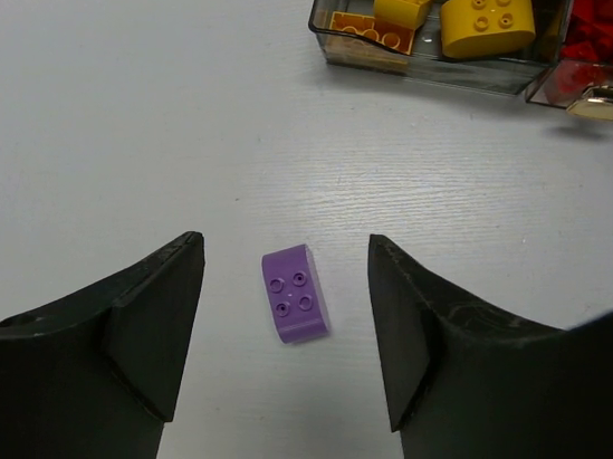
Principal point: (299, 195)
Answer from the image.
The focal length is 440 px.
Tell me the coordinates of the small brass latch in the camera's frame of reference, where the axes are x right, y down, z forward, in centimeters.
(19.4, -5.9, 27.6)
